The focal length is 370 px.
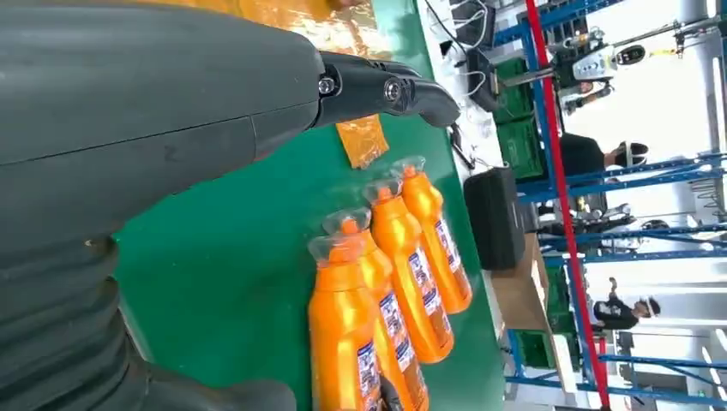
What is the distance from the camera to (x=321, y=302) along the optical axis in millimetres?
366

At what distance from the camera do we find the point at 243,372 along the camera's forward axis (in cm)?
32.2

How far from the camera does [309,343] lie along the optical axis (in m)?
0.387

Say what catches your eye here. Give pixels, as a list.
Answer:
- bottles [403,258]

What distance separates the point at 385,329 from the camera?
0.406m

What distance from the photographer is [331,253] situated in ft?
1.253

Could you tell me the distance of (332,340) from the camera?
355 mm
